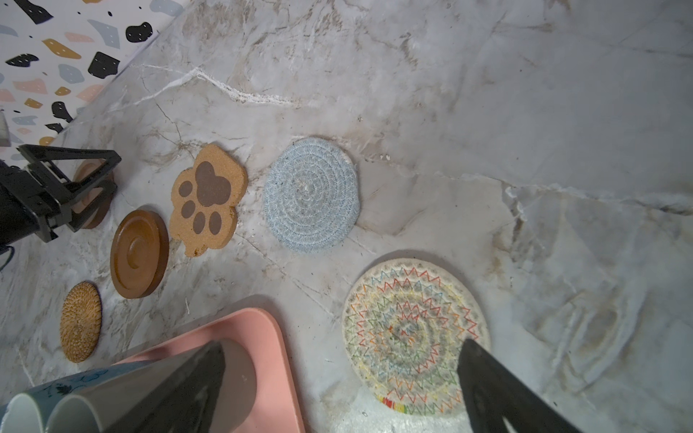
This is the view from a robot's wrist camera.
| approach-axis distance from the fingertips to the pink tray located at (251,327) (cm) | 11 |
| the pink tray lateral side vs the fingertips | left |
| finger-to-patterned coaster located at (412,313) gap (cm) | 11 |
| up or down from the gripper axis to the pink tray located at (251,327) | down |
